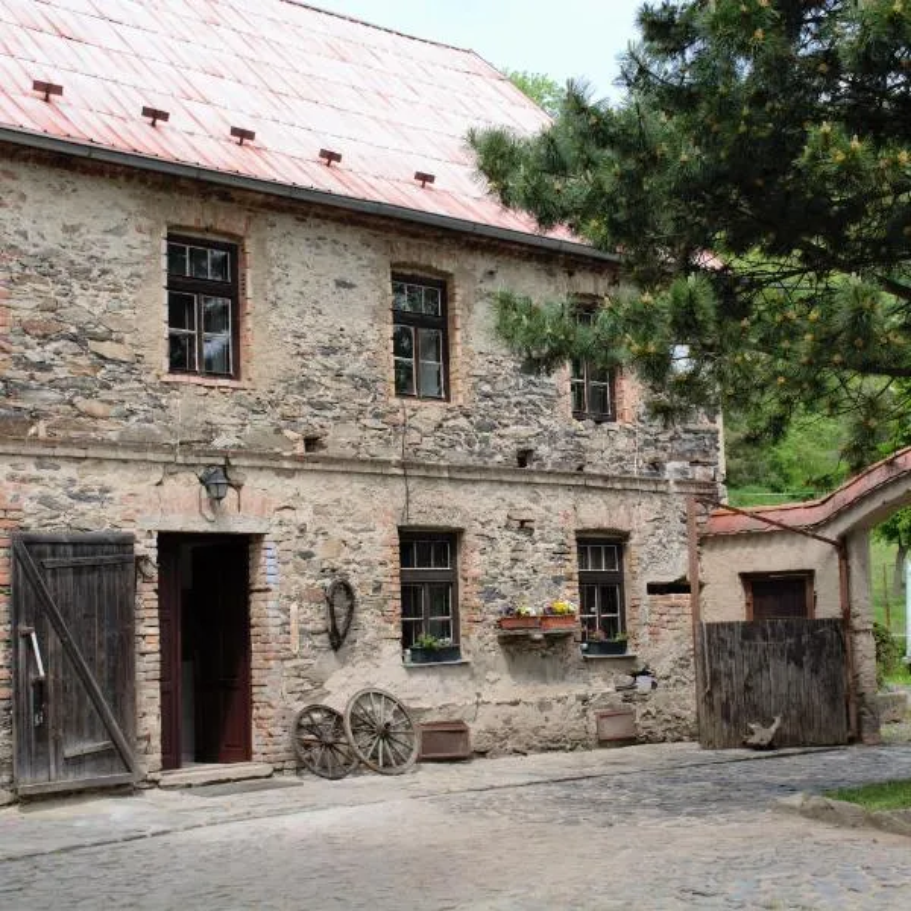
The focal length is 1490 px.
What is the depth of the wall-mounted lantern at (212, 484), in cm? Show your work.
Edge pixels: (207, 467), (223, 499)
Physical size ~ 32.2 cm
Size in pixels = sqrt((223 - 207)**2 + (499 - 467)**2) = 36 px
Depth = focal length * physical size / size in pixels = 1490 * 32.2 / 36 = 1332.7 cm
